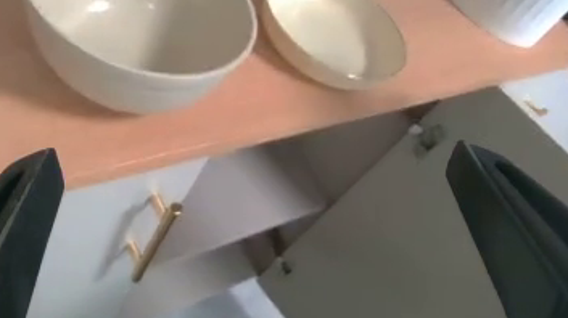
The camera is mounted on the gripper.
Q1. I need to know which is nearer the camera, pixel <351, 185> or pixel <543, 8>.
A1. Pixel <543, 8> is nearer the lens.

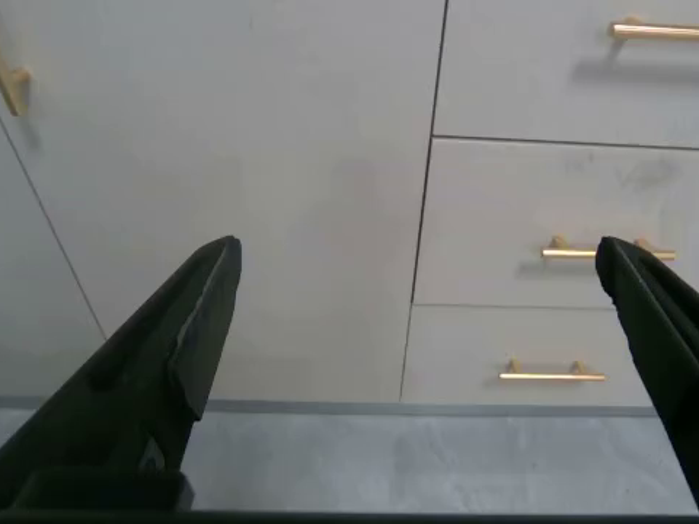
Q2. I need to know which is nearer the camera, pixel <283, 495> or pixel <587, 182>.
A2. Pixel <587, 182> is nearer the lens.

